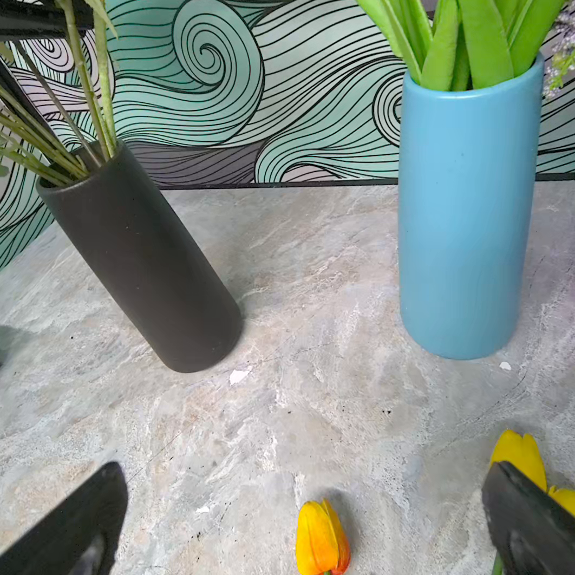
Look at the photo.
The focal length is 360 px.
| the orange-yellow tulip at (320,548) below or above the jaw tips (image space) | Below. |
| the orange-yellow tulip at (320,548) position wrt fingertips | Right: 1.2 centimetres / down: 16.3 centimetres / forward: 7.4 centimetres. |
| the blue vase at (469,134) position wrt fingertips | Right: 9.1 centimetres / up: 6.4 centimetres / forward: 15.0 centimetres. |
